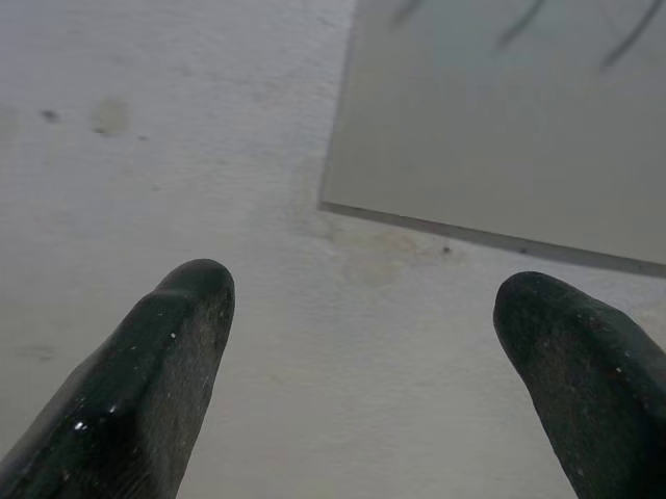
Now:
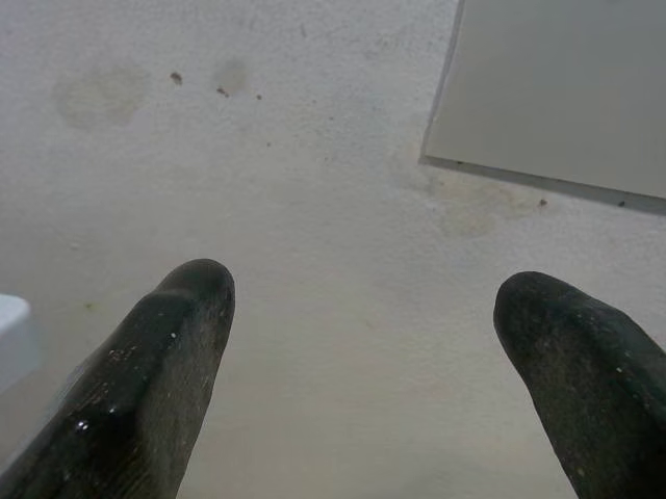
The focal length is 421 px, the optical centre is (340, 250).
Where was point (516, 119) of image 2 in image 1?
[413, 164]
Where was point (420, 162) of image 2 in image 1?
[318, 208]
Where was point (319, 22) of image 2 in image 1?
[204, 62]
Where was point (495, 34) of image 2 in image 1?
[386, 80]
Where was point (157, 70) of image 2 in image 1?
[26, 106]
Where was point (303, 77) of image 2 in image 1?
[189, 118]
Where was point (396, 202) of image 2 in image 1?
[296, 250]
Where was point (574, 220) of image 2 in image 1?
[479, 267]
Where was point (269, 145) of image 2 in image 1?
[156, 189]
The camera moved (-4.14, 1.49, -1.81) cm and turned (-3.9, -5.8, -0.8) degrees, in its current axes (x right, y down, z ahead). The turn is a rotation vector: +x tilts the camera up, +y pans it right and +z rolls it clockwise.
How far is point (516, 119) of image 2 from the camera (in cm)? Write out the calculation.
In image 1: (413, 164)
Lens distortion: small
Without the rotation = (413, 164) rotated by (3.9, 5.8, 0.8) degrees = (461, 133)
Disparity in x = 461 - 516 = -55 px
Pixels from centre = 461 - 340 = 121 px
Depth = (focal length · move right - pixels from centre · move ahead) / disparity = (421 · (-4.14) - 121 · (-1.81)) / (-55) = (-1742.94 - (-219.01)) / (-55) = -1523.93 / (-55) = 27.7 cm
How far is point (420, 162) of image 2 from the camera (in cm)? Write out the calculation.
In image 1: (318, 208)
Lens distortion: small
Without the rotation = (318, 208) rotated by (3.9, 5.8, 0.8) degrees = (361, 179)
Disparity in x = 361 - 420 = -59 px
Pixels from centre = 361 - 340 = 21 px
Depth = (focal length · move right - pixels from centre · move ahead) / disparity = (421 · (-4.14) - 21 · (-1.81)) / (-59) = (-1742.94 - (-38.01)) / (-59) = -1704.93 / (-59) = 28.9 cm
